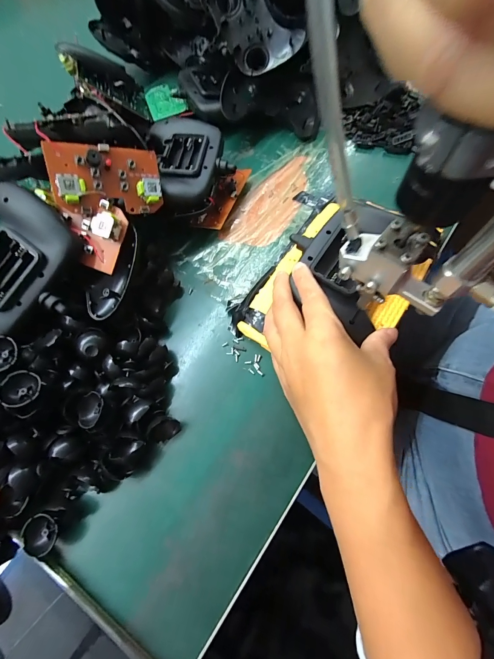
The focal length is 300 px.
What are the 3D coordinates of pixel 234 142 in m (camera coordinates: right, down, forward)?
(-0.017, -0.245, 0.389)

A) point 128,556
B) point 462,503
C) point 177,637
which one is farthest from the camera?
point 462,503

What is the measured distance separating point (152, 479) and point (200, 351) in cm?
11.6

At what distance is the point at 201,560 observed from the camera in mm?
218

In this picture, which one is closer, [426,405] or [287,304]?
[287,304]

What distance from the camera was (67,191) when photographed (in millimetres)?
241

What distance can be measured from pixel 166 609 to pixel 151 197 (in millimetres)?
330

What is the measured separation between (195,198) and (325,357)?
0.219 meters

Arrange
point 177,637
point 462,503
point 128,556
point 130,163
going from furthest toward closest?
point 462,503
point 130,163
point 128,556
point 177,637

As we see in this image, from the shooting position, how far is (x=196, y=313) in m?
0.301

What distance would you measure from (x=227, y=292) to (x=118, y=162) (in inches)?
6.00

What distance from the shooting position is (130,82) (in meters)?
0.410

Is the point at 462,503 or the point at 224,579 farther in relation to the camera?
the point at 462,503

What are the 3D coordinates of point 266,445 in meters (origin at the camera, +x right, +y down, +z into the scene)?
(0.016, 0.094, 0.238)

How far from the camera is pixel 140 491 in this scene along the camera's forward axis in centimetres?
24.5

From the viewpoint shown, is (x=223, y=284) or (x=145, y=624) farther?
(x=223, y=284)

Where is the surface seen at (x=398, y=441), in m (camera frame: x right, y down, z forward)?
(0.194, 0.143, 0.380)

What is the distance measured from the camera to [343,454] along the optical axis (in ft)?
0.532

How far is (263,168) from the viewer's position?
1.215ft

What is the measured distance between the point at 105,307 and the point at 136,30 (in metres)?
0.473

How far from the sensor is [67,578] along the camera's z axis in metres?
0.219

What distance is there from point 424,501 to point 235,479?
254 mm

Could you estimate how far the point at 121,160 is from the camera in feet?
0.878
